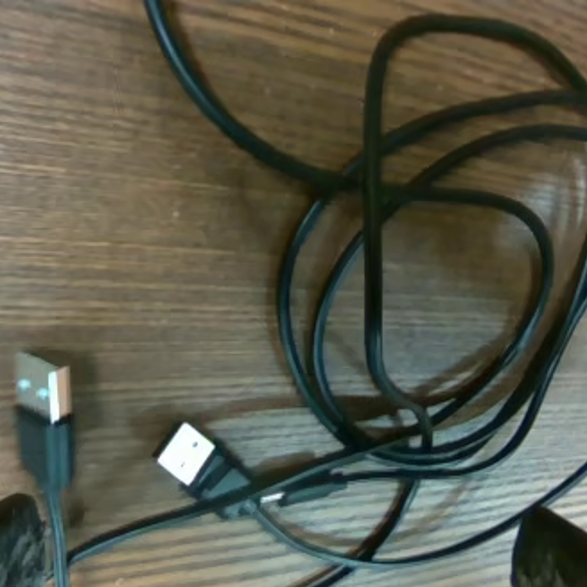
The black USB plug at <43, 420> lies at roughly 5 inches from the camera.
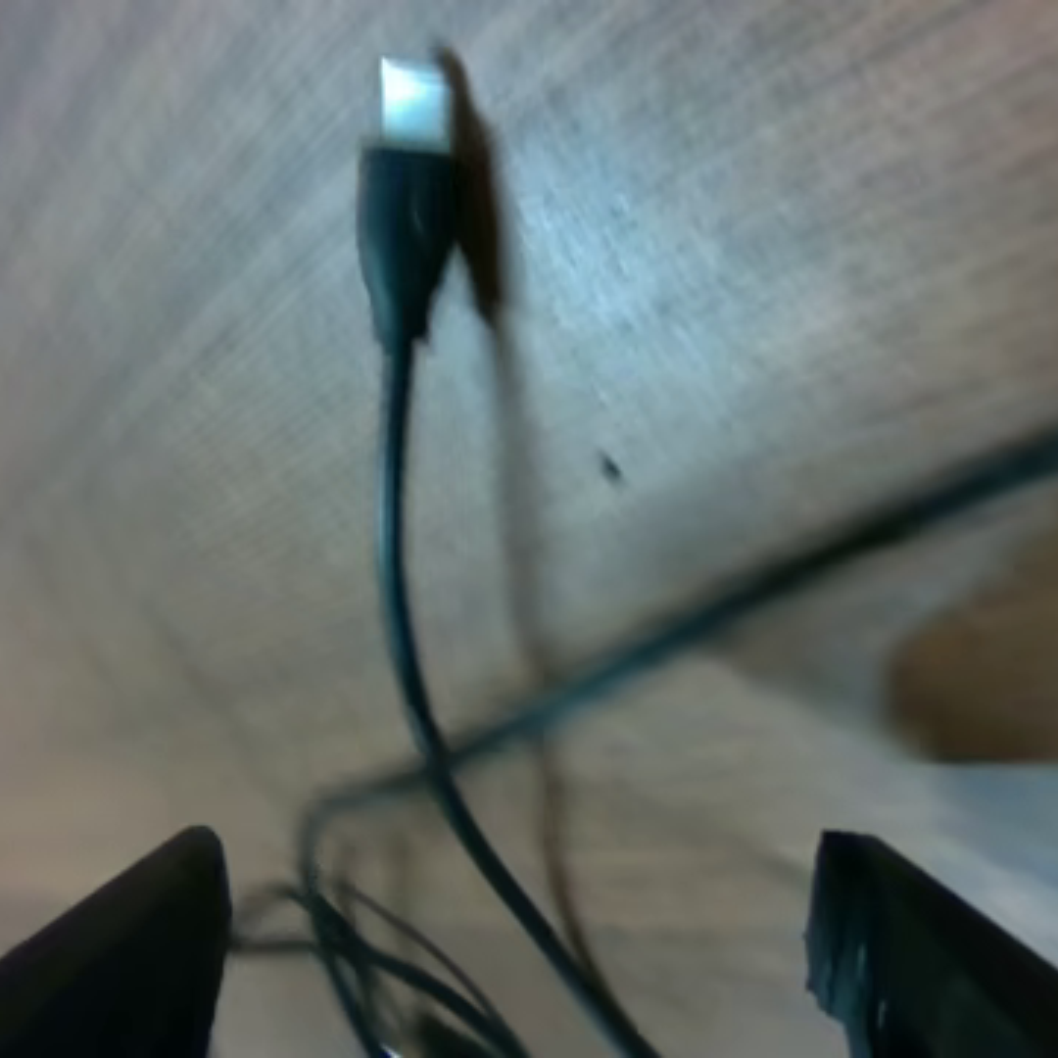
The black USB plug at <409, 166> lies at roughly 4 inches from the camera.
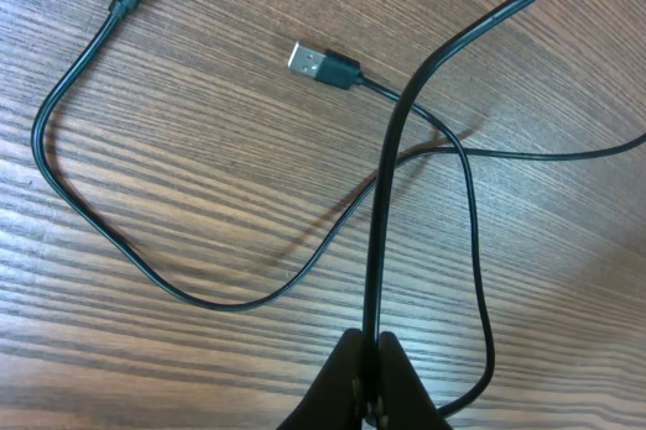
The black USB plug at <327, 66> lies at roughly 7 inches from the camera.
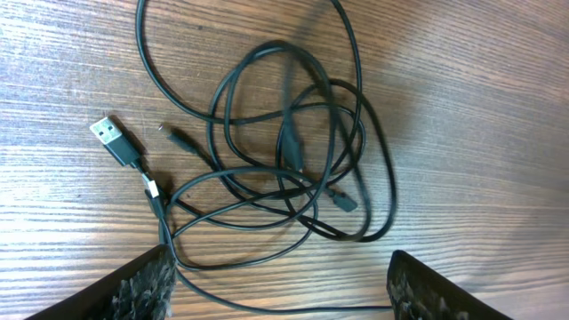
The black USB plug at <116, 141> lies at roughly 7 inches from the camera.
